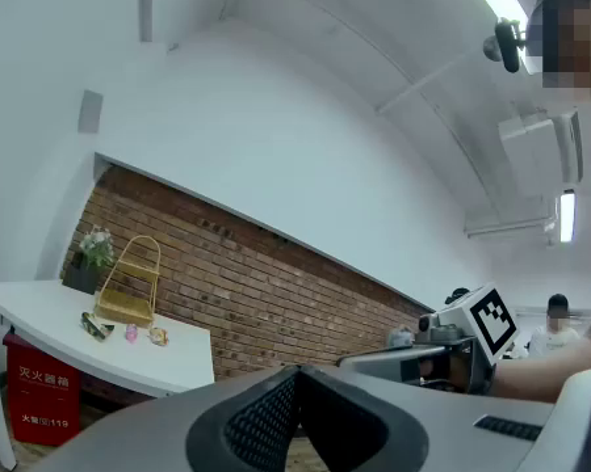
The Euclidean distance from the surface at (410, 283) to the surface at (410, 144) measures 158 centimetres.
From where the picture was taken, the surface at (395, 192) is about 177 centimetres away.
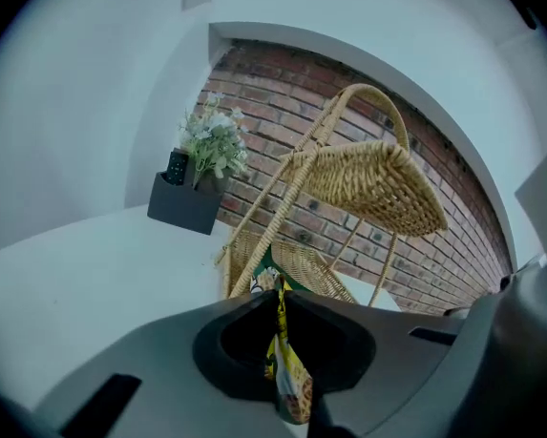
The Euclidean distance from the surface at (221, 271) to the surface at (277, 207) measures 32 centimetres.
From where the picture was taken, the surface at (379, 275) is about 52 centimetres away.
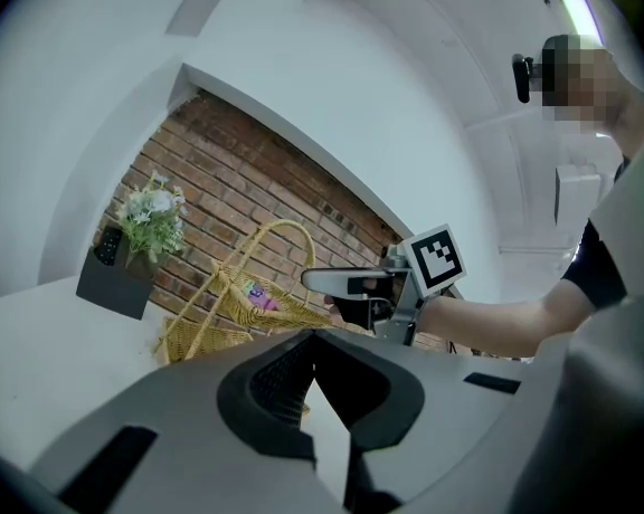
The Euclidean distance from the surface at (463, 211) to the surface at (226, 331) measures 164 centimetres.
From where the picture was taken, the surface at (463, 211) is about 111 centimetres away.
